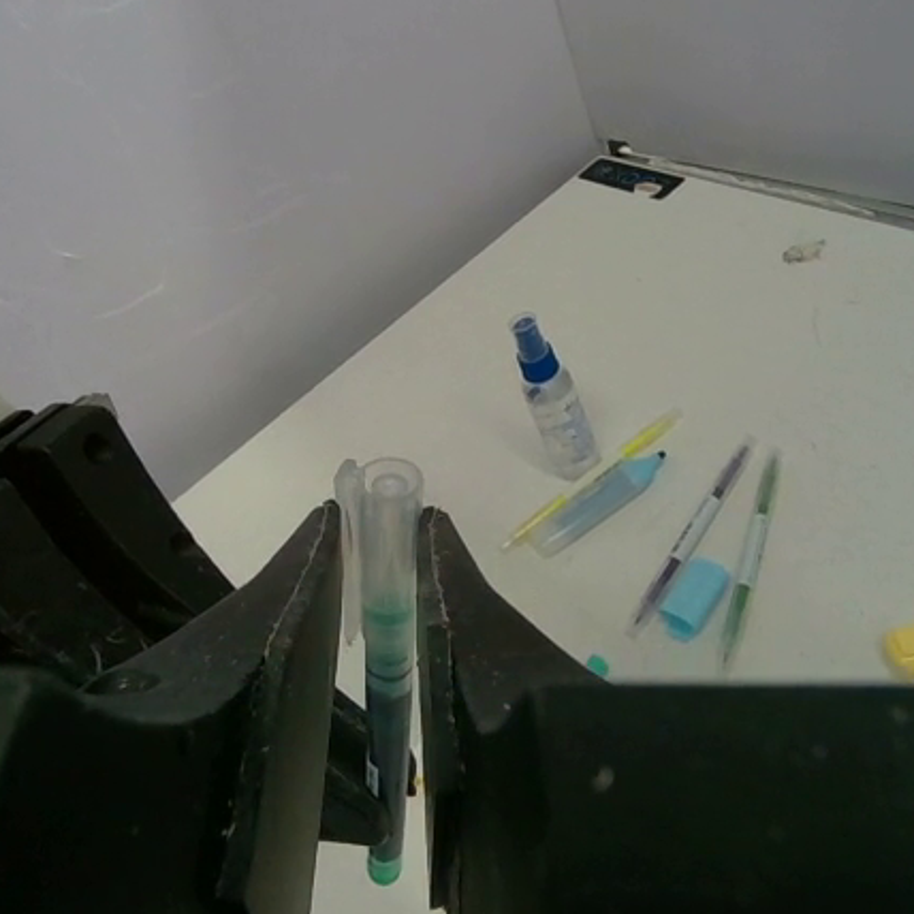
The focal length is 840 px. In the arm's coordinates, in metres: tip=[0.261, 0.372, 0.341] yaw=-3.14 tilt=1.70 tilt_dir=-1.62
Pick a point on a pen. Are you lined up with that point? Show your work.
Pen: pixel (703, 517)
Going straight down, the gripper lands: below the image
Offset right in the image: about 0.063 m
Offset up in the image: about 0.236 m
Image right, in the arm's axes = (cos(yaw), sin(yaw)) = (cos(-3.14), sin(-3.14)) = (-1.000, -0.002)
Image up, in the arm's axes = (-sin(yaw), cos(yaw)) = (0.002, -1.000)
Move = offset right * image right + offset up * image up = 0.063 * (-1.000, -0.002) + 0.236 * (0.002, -1.000) = (-0.063, -0.236) m
Target = tip + move = (0.261, 0.372) + (-0.063, -0.236) = (0.198, 0.136) m
Distance to move = sqrt((-0.063)^2 + (-0.236)^2) = 0.244 m
Lined up (within 0.02 m)? 0.244 >= 0.02, so no
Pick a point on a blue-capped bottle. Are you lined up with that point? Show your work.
Blue-capped bottle: pixel (547, 383)
Going straight down, the gripper lands: below the image
Offset right in the image: about -0.002 m
Offset up in the image: about 0.297 m
Image right, in the arm's axes = (cos(yaw), sin(yaw)) = (cos(-3.14), sin(-3.14)) = (-1.000, -0.002)
Image up, in the arm's axes = (-sin(yaw), cos(yaw)) = (0.002, -1.000)
Move = offset right * image right + offset up * image up = -0.002 * (-1.000, -0.002) + 0.297 * (0.002, -1.000) = (0.003, -0.297) m
Target = tip + move = (0.261, 0.372) + (0.003, -0.297) = (0.264, 0.075) m
Distance to move = sqrt(0.003^2 + (-0.297)^2) = 0.297 m
Lined up (within 0.02 m)? 0.297 >= 0.02, so no
